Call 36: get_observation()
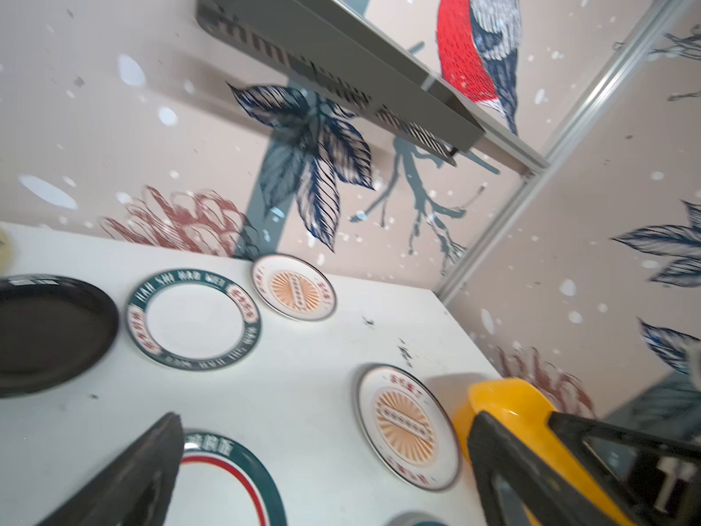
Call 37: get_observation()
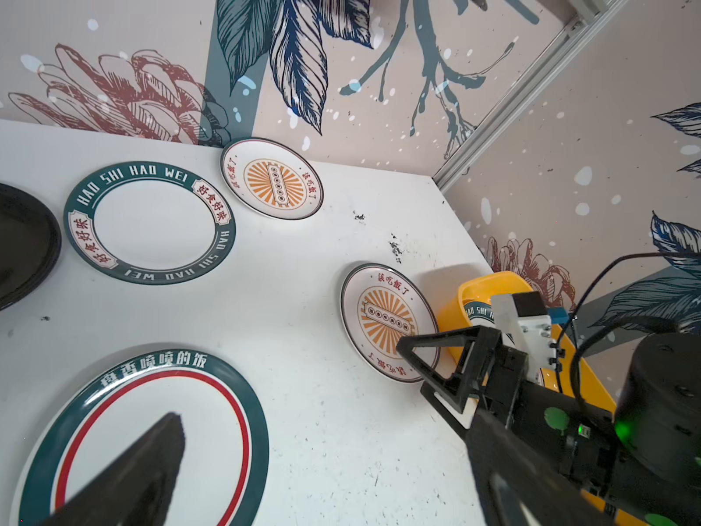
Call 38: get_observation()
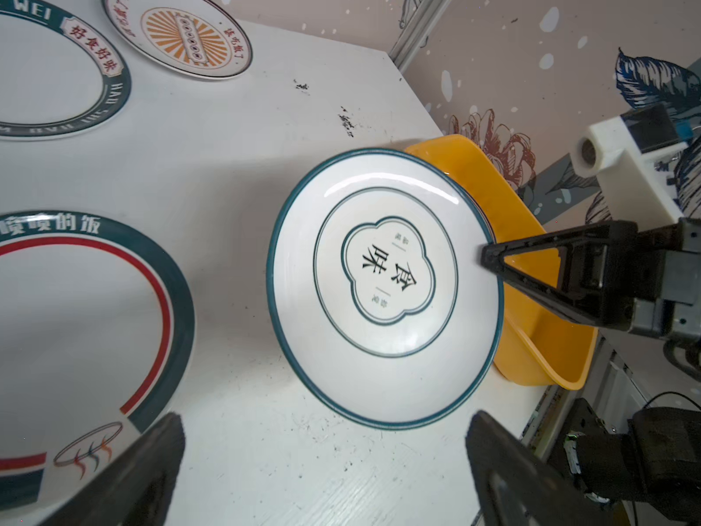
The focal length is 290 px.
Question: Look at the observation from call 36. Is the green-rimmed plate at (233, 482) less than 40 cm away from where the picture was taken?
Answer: Yes.

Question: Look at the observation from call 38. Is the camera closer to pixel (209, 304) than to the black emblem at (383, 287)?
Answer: No.

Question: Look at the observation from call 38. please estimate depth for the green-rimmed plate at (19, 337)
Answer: Approx. 17.9 cm.

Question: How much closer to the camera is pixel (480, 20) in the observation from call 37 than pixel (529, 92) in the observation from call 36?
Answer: 12.3 cm.

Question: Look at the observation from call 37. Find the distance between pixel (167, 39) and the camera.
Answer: Approx. 35.4 cm.

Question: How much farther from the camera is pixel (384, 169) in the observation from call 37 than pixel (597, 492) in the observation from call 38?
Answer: 36.5 cm.

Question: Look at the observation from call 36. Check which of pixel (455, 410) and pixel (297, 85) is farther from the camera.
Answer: Pixel (455, 410).

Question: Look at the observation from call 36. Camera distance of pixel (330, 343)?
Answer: Approx. 52.6 cm.

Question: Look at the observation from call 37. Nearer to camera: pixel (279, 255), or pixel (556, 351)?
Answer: Pixel (556, 351).

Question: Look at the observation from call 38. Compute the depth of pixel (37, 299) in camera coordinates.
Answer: Approx. 19.2 cm.

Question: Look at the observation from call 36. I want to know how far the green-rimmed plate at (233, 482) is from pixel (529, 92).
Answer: Approx. 82.4 cm.

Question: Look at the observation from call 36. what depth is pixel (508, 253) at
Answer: Approx. 83.4 cm.

